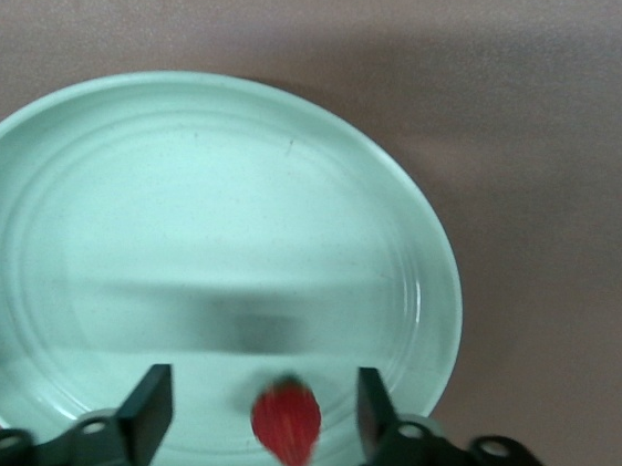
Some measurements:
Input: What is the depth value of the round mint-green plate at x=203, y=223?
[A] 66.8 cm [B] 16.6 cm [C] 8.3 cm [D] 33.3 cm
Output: B
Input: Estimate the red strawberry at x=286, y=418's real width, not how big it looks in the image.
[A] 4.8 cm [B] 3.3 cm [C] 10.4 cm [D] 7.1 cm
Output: B
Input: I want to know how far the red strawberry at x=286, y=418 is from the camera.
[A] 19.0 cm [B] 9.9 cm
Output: A
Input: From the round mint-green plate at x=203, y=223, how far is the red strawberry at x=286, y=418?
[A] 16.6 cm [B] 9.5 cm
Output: B
